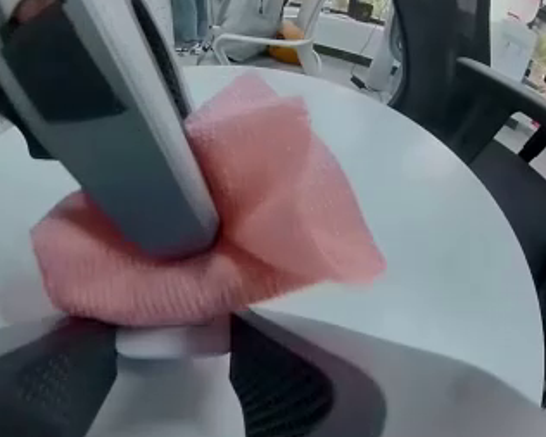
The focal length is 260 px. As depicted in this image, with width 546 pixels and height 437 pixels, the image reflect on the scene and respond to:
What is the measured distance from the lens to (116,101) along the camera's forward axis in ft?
0.169

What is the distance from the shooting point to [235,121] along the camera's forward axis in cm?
8.9

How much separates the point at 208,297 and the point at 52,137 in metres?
0.075

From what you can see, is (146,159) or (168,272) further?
(168,272)

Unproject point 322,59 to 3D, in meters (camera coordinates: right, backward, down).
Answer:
(0.600, -2.513, -1.601)

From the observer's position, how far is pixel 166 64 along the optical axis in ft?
0.302

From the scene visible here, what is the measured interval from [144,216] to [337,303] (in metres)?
0.110

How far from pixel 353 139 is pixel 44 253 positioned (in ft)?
0.801

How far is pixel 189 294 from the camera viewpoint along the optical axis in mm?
91

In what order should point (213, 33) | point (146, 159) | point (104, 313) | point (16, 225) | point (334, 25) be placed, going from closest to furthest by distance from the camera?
1. point (146, 159)
2. point (104, 313)
3. point (16, 225)
4. point (213, 33)
5. point (334, 25)

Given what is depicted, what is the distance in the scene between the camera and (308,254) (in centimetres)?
8.8

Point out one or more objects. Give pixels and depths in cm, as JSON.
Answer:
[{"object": "pink cloth", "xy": [228, 216], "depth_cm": 9.3}]

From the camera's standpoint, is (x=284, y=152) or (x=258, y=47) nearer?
(x=284, y=152)

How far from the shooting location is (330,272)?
0.088m

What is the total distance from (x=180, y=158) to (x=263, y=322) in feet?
0.181

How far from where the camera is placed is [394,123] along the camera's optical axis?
0.266 metres

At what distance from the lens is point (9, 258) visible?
0.105m

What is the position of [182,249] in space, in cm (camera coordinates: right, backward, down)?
(-3.2, -9.1, 1.2)
